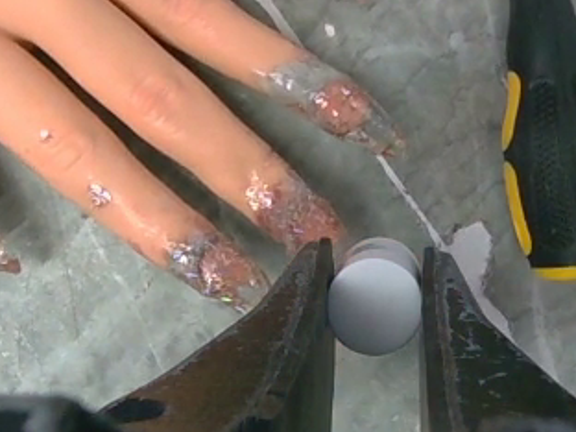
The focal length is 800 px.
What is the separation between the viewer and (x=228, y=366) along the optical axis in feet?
0.30

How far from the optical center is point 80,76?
6.92 inches

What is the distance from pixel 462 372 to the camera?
0.09 metres

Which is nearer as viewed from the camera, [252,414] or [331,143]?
[252,414]

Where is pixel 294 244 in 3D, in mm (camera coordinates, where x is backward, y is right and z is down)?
(-182, 2, 6)

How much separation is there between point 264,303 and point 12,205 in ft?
0.35

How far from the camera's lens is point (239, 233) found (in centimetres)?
19.8

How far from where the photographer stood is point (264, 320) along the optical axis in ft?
0.35

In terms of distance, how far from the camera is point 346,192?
0.648ft

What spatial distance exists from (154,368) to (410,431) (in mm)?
65

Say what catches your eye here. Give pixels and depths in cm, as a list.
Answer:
- small round whitish brush cap (375,300): 12.3 cm
- nails (336,104): 17.7 cm

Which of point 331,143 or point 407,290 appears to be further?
point 331,143

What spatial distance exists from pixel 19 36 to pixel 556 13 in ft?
0.39

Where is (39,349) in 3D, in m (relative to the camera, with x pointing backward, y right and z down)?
(-0.202, -0.057, 0.031)

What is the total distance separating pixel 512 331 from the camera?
0.20 metres

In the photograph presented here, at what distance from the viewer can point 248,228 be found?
0.20 meters

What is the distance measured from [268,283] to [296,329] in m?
0.08

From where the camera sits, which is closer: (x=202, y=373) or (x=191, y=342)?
(x=202, y=373)
